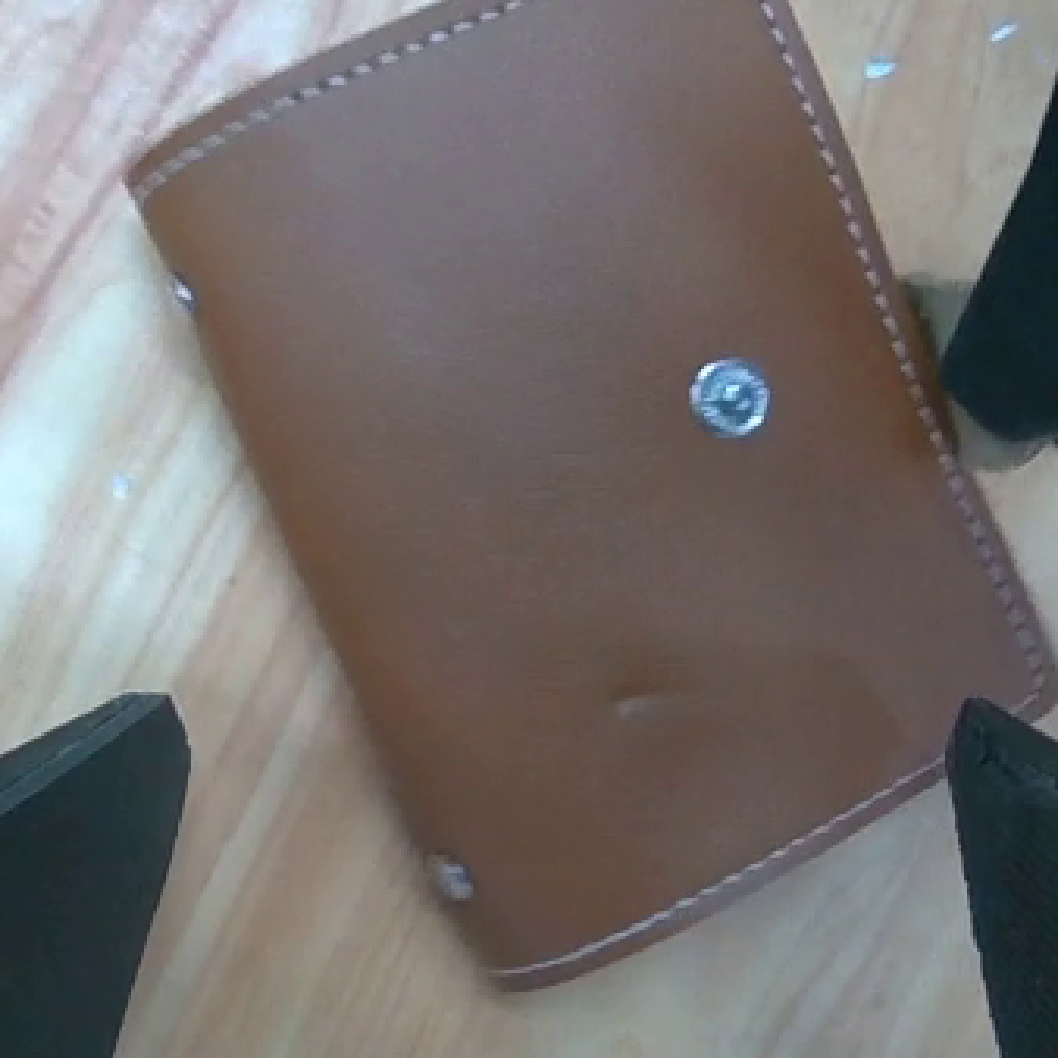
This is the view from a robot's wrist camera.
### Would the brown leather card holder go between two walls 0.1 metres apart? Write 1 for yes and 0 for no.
1

